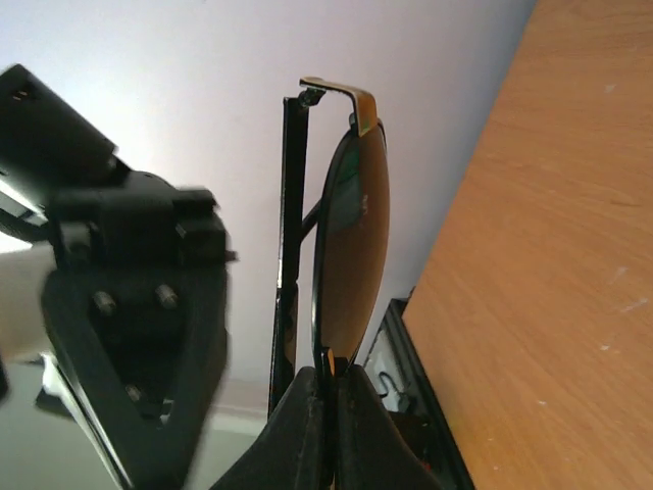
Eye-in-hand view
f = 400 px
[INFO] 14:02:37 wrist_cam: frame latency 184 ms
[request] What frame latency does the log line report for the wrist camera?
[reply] The log line reports a frame latency of 184 ms.
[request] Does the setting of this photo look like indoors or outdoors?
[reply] Indoors
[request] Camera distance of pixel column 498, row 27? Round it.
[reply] Roughly 25 inches.
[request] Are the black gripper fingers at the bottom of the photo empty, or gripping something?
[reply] Gripping something
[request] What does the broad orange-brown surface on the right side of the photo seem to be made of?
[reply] It seems to be made of wood.
